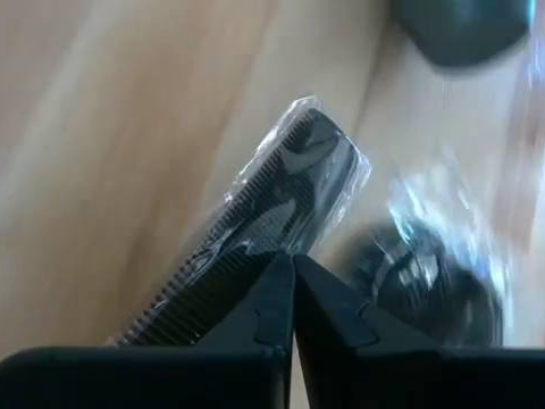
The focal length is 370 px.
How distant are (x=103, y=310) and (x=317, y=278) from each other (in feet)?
0.18

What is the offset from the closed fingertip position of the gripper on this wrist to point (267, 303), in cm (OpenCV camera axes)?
(-0.8, -0.1, -3.7)

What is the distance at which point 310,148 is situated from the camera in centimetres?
12.3

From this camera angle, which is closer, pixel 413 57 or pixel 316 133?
pixel 316 133

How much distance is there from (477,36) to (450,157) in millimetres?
51

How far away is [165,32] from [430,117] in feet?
0.39

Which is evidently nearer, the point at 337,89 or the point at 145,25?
the point at 145,25

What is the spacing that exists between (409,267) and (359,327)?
92mm

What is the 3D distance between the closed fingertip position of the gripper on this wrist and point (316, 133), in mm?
48

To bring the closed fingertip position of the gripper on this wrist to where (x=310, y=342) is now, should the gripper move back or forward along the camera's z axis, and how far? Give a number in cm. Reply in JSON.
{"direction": "back", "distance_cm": 2.9}

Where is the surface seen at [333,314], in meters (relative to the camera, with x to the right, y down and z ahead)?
(0.011, 0.021, 0.069)

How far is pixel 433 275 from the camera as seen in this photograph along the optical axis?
15.4cm

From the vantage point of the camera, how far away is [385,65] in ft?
0.49

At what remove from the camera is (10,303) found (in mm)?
84

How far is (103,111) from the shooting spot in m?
0.10

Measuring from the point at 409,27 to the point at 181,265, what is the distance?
0.13 m

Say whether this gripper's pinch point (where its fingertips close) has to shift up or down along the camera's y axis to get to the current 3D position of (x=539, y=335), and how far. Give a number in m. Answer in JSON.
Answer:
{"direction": "down", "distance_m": 0.051}

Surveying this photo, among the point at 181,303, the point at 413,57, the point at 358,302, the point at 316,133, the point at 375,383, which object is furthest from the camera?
the point at 413,57

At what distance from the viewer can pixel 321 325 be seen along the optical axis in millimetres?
72

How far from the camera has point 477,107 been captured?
184mm

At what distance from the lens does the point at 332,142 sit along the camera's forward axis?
0.417 ft

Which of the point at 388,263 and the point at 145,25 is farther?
the point at 388,263

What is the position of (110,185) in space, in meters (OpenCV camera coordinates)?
(-0.043, -0.005, 0.095)

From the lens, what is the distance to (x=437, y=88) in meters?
0.17

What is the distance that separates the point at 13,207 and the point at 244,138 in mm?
65

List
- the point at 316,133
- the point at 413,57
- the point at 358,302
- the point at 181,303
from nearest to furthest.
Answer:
the point at 358,302, the point at 181,303, the point at 316,133, the point at 413,57

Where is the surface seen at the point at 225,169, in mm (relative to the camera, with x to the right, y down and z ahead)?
(-15, -11, 113)
